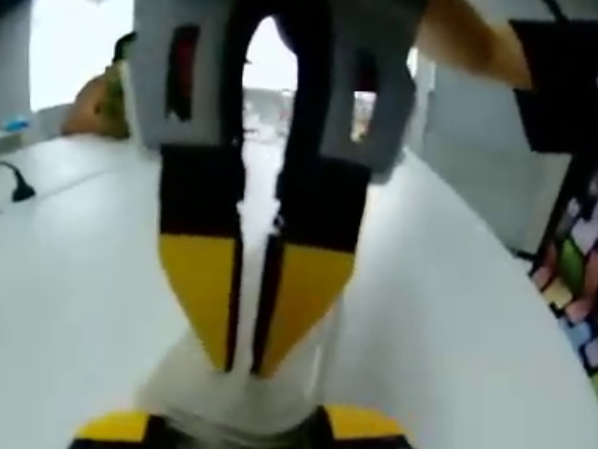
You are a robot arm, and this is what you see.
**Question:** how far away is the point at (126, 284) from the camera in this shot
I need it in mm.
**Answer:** 189 mm

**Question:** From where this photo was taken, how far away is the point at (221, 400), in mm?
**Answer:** 95 mm

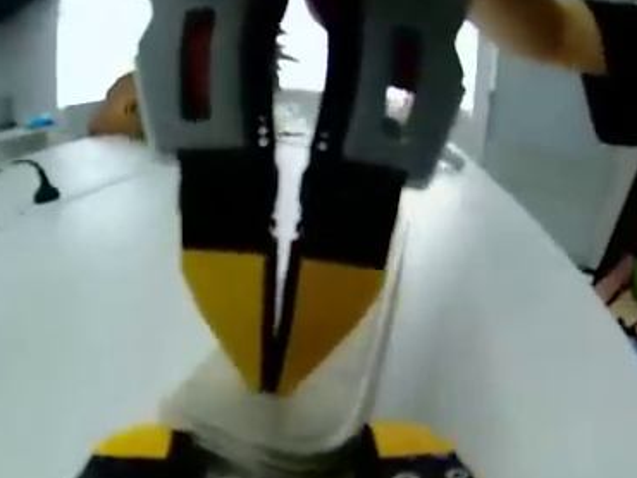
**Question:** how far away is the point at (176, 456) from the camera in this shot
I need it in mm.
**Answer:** 78 mm

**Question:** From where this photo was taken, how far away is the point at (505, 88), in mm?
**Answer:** 1844 mm

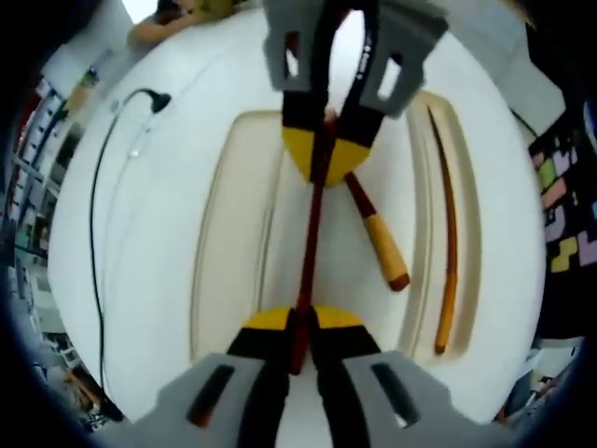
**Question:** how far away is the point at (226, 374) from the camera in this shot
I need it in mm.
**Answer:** 47 mm

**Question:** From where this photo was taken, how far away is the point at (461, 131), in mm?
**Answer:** 127 mm

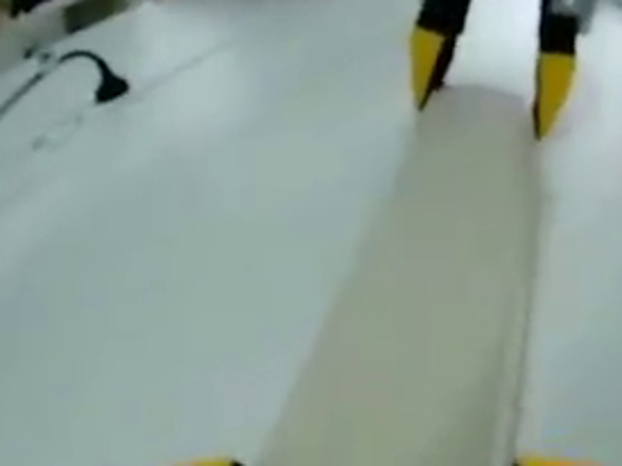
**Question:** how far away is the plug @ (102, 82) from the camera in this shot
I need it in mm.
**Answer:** 410 mm

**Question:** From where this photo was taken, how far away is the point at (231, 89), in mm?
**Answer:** 378 mm

